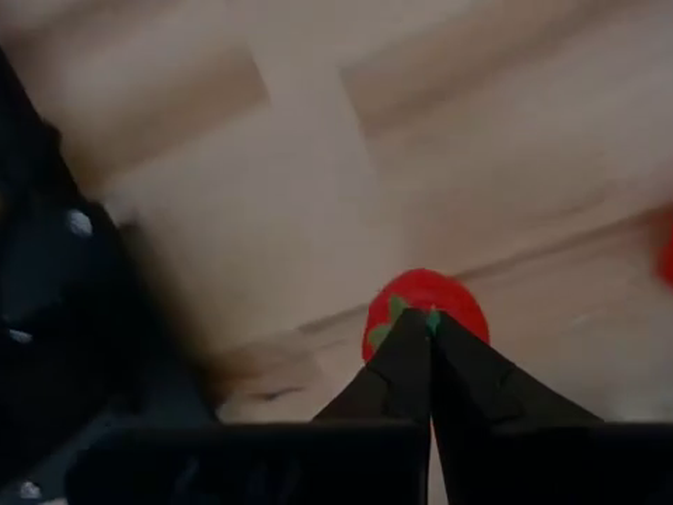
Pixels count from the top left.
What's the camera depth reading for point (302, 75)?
Point (302, 75) lies at roughly 18.1cm from the camera.

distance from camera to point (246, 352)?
From the lens, point (246, 352) is about 22.2cm away.

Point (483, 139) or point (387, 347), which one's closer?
In the depth comparison of point (387, 347) and point (483, 139), the closer one is point (387, 347).

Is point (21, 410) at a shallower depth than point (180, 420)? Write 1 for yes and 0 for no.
1

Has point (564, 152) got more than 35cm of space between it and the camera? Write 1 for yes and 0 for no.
0

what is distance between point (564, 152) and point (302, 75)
Point (564, 152) and point (302, 75) sit about 10.6cm from each other.

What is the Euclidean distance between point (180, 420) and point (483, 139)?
The actual distance between point (180, 420) and point (483, 139) is close to 17.8cm.

